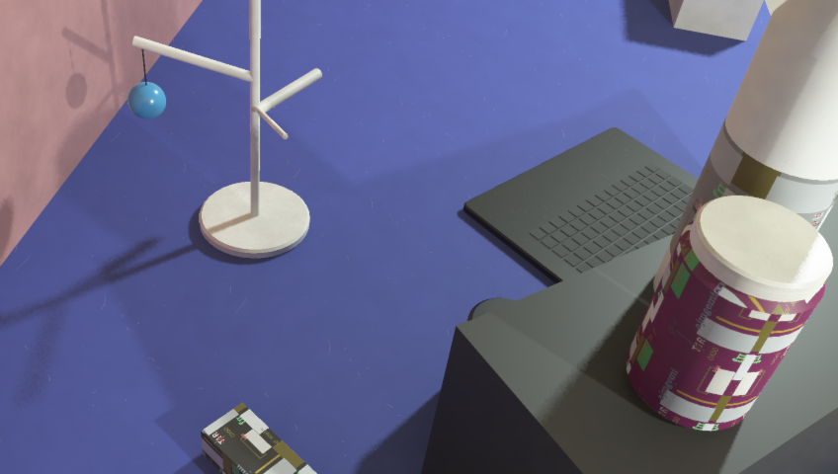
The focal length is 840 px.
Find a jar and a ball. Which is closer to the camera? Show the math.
Jar: at (727, 310), depth ≈ 49.4 cm
Ball: at (146, 100), depth ≈ 89.1 cm
Depths: 49.4 < 89.1
Answer: jar
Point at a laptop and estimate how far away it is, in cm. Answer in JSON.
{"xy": [586, 204], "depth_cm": 110.2}
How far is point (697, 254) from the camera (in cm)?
50.5
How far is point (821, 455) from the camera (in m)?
0.700
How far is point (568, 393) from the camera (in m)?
0.579
